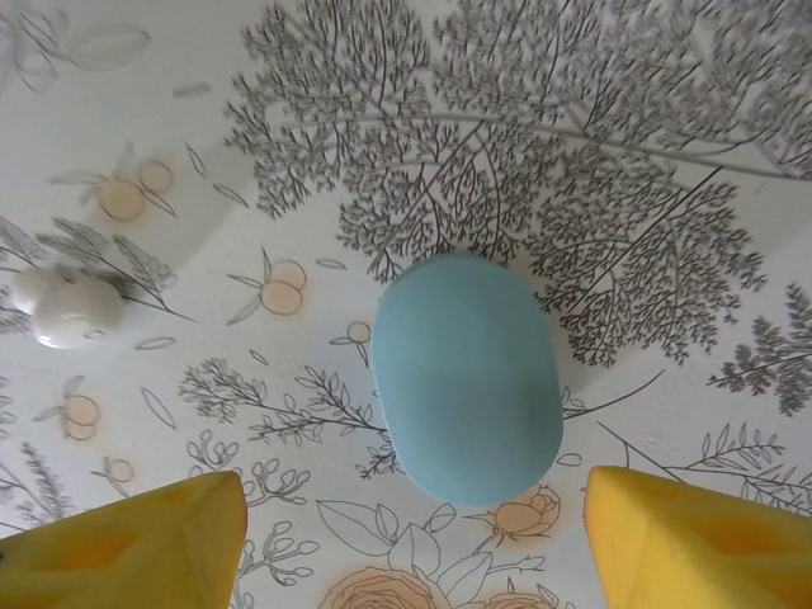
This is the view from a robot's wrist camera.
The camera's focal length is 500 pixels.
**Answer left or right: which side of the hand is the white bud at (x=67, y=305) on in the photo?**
left

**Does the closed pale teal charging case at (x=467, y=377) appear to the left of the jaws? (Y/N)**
N.

